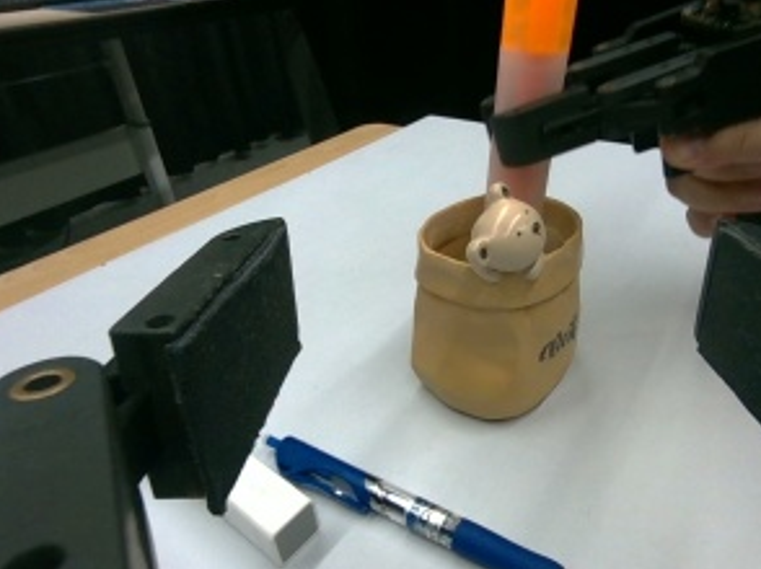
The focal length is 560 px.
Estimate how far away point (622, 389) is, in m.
0.268
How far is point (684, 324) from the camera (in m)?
0.308
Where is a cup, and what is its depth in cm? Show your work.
Location: (498, 340)
Opposite edges: (416, 304), (579, 313)
Size in the image = sqrt((579 - 416)^2 + (313 - 304)^2) = 163 px
Physical size: about 7.3 cm
Distance from the camera = focal length * physical size / size in the image = 560 * 7.3 / 163 = 25.1 cm
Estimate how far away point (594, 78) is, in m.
0.247
